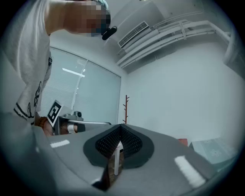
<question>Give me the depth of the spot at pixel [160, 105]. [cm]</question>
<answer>120.2 cm</answer>
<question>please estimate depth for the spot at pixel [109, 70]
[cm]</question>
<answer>168.5 cm</answer>
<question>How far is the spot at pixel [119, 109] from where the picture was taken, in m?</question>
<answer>1.832 m</answer>
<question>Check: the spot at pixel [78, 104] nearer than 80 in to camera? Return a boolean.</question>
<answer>true</answer>
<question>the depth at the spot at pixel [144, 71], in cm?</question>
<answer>173.1 cm</answer>
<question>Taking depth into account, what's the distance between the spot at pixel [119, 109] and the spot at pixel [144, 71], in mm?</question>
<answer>1471 mm</answer>
